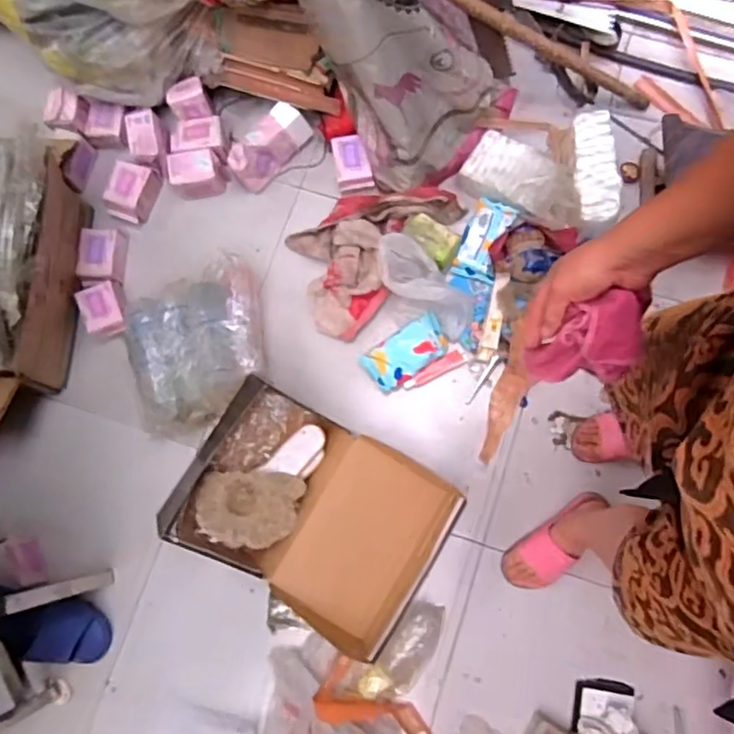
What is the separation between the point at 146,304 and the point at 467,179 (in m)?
0.681

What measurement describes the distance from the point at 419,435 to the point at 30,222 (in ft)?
2.534

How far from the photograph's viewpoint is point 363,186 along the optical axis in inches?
51.24

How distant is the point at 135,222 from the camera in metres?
1.335

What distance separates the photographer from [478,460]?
1.223 m

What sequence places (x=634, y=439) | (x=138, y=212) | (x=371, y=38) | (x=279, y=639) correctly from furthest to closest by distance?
1. (x=138, y=212)
2. (x=279, y=639)
3. (x=371, y=38)
4. (x=634, y=439)

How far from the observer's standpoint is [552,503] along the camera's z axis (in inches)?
47.23

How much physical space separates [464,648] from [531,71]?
3.963ft

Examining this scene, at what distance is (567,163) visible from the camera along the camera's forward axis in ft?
4.026

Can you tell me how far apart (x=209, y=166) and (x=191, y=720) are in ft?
3.457

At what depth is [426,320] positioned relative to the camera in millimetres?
1252

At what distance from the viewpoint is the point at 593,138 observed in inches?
47.77

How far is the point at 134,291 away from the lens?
1287mm

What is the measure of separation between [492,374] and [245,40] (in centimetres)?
81.4

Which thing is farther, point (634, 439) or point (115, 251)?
point (115, 251)

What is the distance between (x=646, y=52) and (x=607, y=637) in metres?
1.222

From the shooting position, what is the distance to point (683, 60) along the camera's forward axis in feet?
4.379

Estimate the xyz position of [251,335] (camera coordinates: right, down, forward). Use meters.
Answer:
(-0.215, -0.060, 1.199)

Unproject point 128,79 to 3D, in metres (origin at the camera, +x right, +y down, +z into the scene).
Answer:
(-0.465, -0.563, 1.251)

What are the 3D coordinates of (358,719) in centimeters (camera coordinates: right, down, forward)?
(-1.3, 60.4, 109.8)

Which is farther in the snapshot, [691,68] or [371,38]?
[691,68]

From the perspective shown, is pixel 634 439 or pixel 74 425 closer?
pixel 634 439

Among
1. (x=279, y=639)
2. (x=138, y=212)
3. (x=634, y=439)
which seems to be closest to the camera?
(x=634, y=439)
